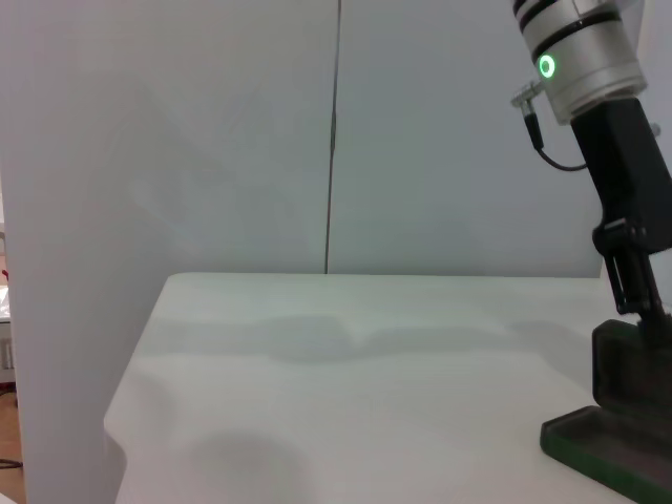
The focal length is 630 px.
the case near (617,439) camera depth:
42.0 cm
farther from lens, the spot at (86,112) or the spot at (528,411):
The spot at (86,112)
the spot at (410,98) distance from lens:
77.3 cm
